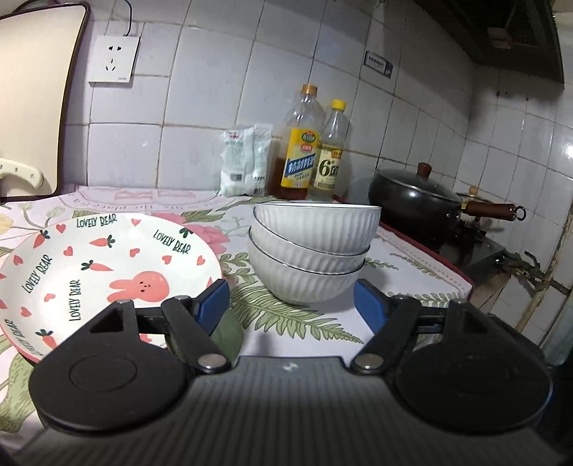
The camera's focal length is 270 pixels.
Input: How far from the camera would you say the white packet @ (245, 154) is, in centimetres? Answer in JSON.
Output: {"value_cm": 51.8}
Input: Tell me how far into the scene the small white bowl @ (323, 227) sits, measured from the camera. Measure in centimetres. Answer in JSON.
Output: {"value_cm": 20.1}
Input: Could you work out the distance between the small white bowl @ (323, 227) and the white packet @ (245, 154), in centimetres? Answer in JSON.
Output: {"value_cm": 36.3}
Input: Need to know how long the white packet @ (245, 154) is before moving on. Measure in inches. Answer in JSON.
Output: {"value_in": 5.3}
